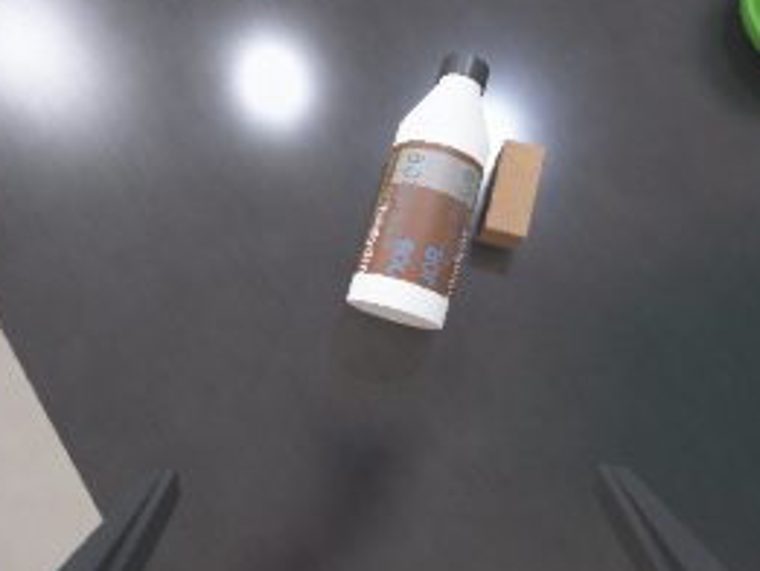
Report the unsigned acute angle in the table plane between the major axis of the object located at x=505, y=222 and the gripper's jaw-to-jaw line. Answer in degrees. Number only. 75
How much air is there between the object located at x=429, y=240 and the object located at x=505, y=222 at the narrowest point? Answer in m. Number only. 0.007
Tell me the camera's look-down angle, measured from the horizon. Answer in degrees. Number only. 80
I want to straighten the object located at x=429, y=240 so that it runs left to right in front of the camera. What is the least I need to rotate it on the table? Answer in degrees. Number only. 74
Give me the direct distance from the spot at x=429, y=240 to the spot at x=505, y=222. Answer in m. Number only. 0.055
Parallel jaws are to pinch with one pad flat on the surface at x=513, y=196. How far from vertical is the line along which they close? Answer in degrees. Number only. 0
